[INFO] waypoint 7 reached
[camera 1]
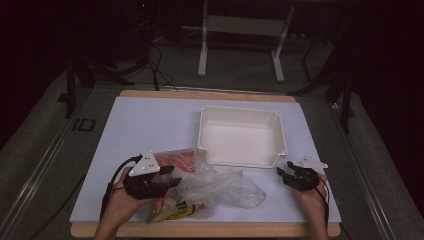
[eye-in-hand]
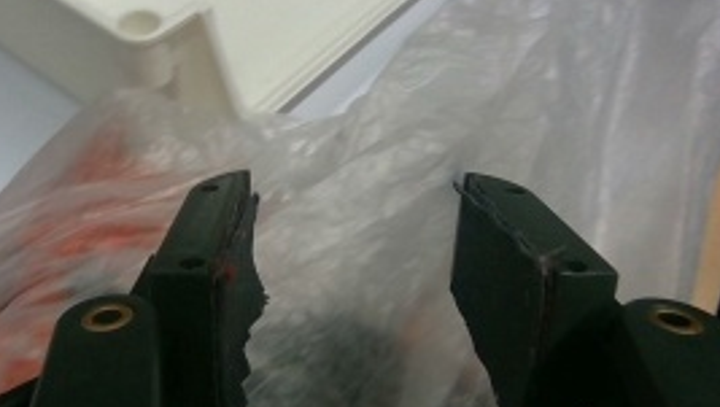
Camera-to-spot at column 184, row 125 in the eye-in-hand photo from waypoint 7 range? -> 0.22 metres
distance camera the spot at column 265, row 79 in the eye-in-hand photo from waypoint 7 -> 0.31 metres
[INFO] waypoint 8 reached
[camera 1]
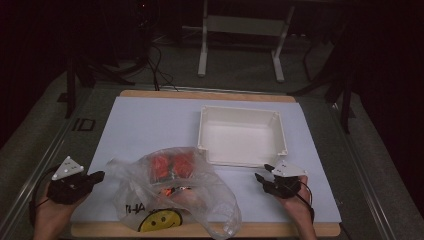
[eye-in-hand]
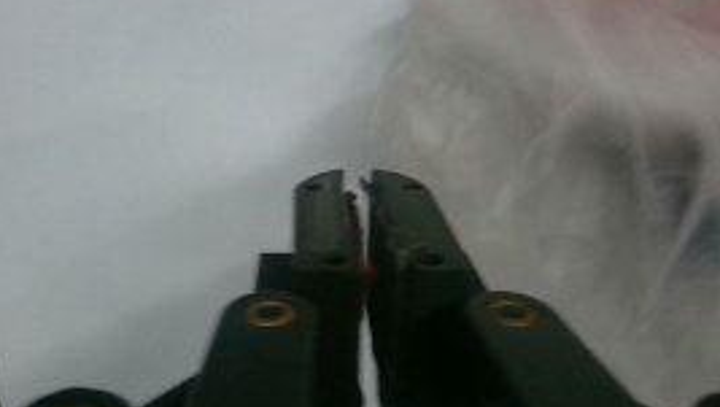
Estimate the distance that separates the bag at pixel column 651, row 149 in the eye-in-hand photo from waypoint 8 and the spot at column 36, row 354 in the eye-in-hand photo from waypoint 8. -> 0.22 metres
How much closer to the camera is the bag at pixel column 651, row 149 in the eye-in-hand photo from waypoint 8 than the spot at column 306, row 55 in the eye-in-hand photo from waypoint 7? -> 0.10 metres
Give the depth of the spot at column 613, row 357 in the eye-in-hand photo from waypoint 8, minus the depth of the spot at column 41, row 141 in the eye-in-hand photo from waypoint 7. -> -0.08 metres
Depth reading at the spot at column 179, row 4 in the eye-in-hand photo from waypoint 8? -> 0.25 metres
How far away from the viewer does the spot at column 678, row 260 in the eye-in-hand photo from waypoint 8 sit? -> 0.21 metres
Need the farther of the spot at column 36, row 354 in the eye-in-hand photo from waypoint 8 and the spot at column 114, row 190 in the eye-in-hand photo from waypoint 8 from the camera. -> the spot at column 114, row 190 in the eye-in-hand photo from waypoint 8
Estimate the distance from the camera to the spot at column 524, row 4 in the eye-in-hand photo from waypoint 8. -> 0.26 metres
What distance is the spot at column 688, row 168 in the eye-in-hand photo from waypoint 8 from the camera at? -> 0.22 metres
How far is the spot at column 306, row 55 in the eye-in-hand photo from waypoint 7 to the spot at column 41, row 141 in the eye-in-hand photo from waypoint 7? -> 0.15 metres
